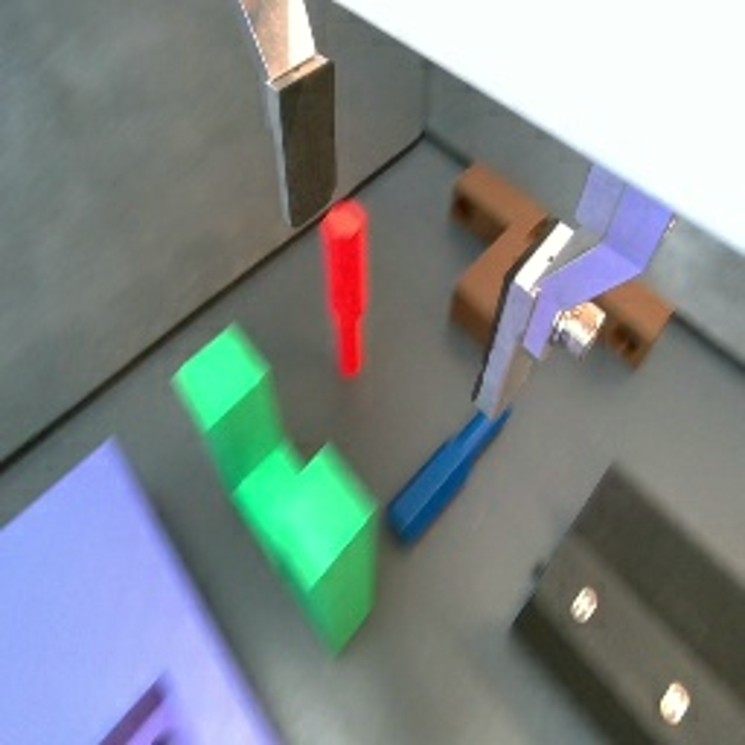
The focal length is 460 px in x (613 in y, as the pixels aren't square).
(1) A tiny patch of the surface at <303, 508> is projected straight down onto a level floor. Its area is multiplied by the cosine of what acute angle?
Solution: 1°
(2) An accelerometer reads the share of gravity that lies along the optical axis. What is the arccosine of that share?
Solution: 37°
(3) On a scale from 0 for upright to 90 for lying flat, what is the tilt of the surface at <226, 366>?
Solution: 89°
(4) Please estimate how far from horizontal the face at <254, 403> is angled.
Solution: 89°
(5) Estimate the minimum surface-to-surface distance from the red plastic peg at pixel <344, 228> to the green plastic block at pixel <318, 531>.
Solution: 1.8 in
